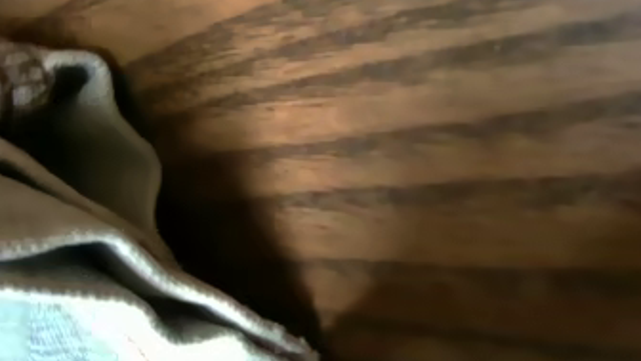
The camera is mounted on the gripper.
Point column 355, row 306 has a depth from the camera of 7.8 centimetres.
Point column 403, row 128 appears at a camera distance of 6.2 centimetres.
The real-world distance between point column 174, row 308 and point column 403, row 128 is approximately 4.0 centimetres.
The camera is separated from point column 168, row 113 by 8.2 centimetres.
